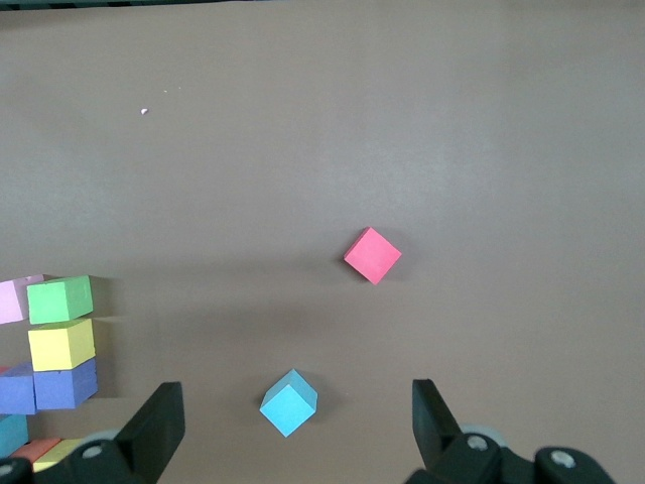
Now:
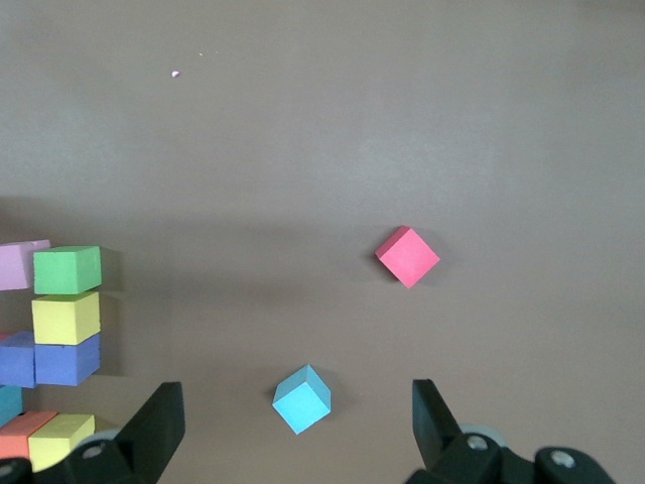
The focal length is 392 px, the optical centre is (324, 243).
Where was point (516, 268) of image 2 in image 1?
[481, 257]
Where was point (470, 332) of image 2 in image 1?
[444, 322]
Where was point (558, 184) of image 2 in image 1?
[510, 172]
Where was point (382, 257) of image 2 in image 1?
[347, 258]
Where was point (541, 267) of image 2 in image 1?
[505, 253]
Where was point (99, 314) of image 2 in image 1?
[93, 339]
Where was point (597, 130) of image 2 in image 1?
[539, 119]
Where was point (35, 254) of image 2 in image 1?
[28, 287]
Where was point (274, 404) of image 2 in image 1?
[262, 409]
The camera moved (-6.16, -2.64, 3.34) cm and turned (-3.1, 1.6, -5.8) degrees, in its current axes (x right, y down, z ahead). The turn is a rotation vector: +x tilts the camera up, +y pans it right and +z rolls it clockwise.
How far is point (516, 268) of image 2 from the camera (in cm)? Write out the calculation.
Match in image 1: (481, 257)
Lens distortion: small
Corrected for the turn = (481, 257) rotated by (3.1, -1.6, 5.8) degrees = (467, 251)
Shift in x = 467 - 516 = -49 px
Pixels from centre = 467 - 324 = 143 px
Depth = (focal length * move right - pixels from centre * move ahead) / shift = (392 * (-6.16) - 143 * 3.34) / (-49) = (-2414.72 - 477.62) / (-49) = -2892.34 / (-49) = 59.0 cm
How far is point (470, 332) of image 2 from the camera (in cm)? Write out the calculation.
Match in image 1: (444, 322)
Lens distortion: small
Corrected for the turn = (444, 322) rotated by (3.1, -1.6, 5.8) degrees = (424, 311)
Shift in x = 424 - 470 = -46 px
Pixels from centre = 424 - 324 = 100 px
Depth = (focal length * move right - pixels from centre * move ahead) / shift = (392 * (-6.16) - 100 * 3.34) / (-46) = (-2414.72 - 334) / (-46) = -2748.72 / (-46) = 59.8 cm
